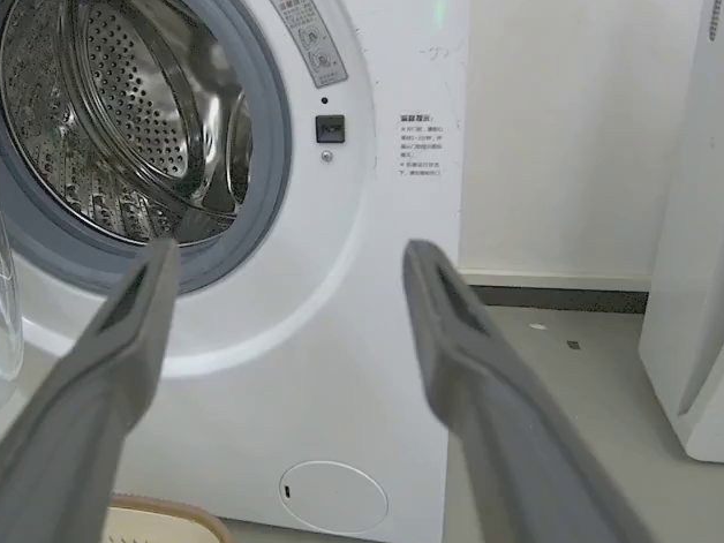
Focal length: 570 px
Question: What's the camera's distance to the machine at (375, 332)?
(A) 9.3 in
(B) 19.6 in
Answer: B

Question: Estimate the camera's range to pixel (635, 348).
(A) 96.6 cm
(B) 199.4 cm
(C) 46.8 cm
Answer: A

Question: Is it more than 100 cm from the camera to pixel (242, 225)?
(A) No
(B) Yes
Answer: A

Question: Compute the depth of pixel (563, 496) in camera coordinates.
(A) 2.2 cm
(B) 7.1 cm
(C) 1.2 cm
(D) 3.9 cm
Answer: B

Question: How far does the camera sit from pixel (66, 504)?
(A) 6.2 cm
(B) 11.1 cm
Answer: A

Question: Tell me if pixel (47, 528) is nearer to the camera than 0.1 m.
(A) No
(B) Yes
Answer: B

